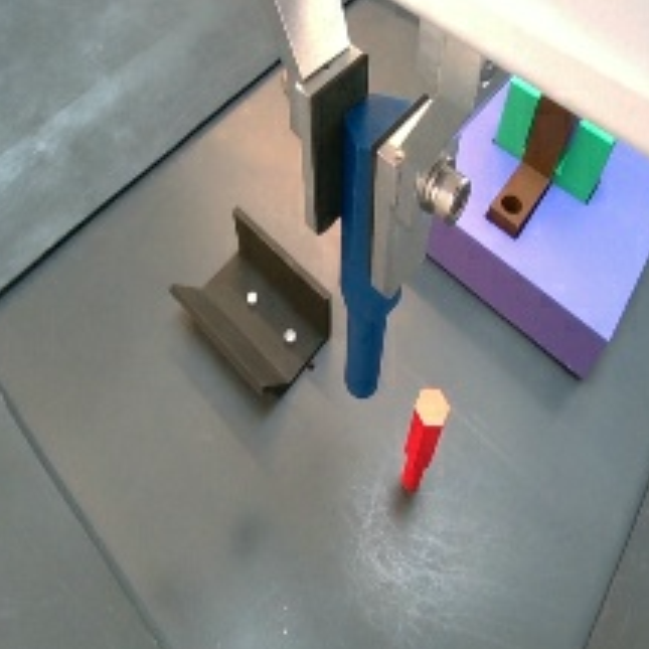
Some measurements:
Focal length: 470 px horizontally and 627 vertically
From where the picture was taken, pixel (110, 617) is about 334 mm away.
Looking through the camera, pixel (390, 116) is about 134 mm away.
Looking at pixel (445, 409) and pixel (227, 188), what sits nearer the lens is pixel (445, 409).
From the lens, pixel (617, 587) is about 335 mm away.
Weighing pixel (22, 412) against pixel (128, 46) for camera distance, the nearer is pixel (22, 412).
